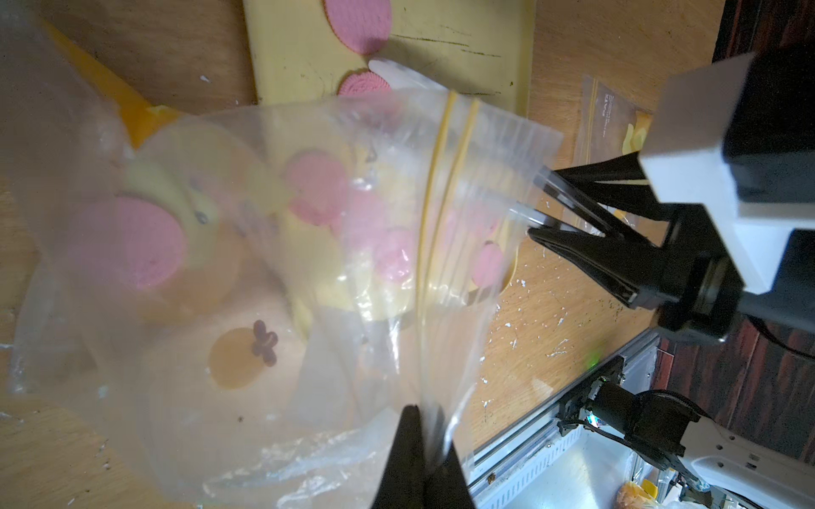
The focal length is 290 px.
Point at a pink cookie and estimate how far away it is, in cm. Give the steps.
Pixel: (358, 18)
Endpoints: (331, 27), (391, 27)
Span in the image = 391 - 331 = 60 px
Real span ≈ 4.0 cm
Depth = focal length * real span / span in the image = 290 * 4.0 / 60 = 19.3 cm
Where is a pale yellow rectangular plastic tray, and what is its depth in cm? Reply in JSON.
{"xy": [465, 41], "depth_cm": 22.4}
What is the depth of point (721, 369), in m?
0.596
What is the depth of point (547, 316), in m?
0.390
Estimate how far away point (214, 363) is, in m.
0.157
